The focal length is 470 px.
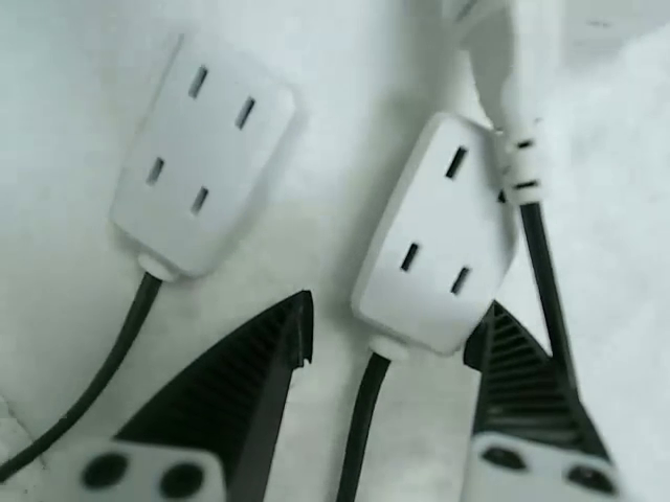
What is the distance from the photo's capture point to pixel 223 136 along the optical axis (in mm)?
111

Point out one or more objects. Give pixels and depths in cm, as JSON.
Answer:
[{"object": "white outlet socket", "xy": [434, 241], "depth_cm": 10.7}]

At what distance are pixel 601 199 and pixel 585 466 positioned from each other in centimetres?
7.0

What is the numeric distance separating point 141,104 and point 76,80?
0.067ft

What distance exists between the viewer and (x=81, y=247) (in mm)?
140

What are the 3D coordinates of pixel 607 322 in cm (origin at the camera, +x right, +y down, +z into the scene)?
(7.1, 2.0, 12.2)

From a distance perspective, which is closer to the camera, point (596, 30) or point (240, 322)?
point (596, 30)

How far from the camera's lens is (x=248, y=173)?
111mm

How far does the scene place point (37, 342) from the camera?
14.7cm

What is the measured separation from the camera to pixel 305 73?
12.4 cm

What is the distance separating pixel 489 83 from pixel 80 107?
11.0cm

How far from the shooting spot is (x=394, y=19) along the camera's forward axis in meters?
0.120

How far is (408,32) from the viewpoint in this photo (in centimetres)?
12.0

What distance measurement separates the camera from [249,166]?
111mm

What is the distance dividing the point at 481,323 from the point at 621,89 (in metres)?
0.066

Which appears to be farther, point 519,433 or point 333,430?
point 333,430

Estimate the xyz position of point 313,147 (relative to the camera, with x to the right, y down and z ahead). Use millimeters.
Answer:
(-4, -26, 126)

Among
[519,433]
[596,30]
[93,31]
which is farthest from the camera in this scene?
[93,31]
